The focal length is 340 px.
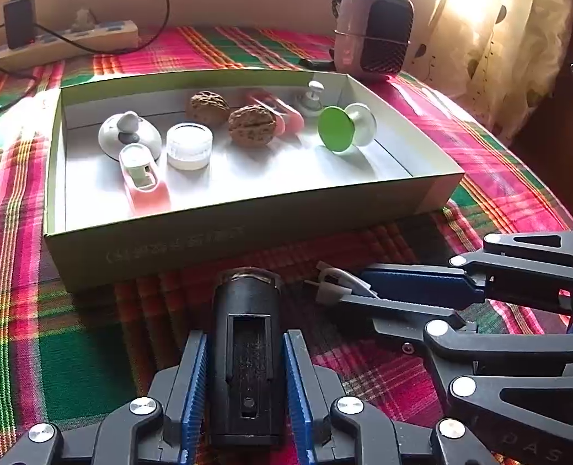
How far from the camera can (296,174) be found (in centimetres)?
21.4

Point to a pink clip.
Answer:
(145,180)

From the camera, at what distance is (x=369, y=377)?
0.429ft

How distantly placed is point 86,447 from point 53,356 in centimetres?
6.3

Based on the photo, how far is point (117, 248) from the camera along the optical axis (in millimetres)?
118

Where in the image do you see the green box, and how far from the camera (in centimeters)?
(145, 255), 12.8 centimeters

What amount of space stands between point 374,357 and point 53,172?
0.17m

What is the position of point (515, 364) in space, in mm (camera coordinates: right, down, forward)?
(73, 39, 83)

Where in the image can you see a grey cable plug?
[330, 294]

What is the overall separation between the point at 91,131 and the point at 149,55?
18.7cm

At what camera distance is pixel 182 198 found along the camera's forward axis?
0.17 metres

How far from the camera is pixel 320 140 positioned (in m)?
0.25

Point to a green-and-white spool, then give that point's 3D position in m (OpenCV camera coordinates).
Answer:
[346,125], at (0.043, -0.074, 0.226)

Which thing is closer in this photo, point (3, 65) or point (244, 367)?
point (244, 367)

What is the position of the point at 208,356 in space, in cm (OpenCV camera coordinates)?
(-2.5, 4.1, 10.5)

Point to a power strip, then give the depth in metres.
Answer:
(46, 48), 0.285 metres

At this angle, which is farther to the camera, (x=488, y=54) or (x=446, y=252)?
(x=488, y=54)

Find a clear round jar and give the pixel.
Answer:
(190, 146)

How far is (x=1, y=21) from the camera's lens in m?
0.29

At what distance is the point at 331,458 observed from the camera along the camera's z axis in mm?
64

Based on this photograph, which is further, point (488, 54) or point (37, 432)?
point (488, 54)

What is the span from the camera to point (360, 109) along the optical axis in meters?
0.24

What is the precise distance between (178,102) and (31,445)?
0.24 m
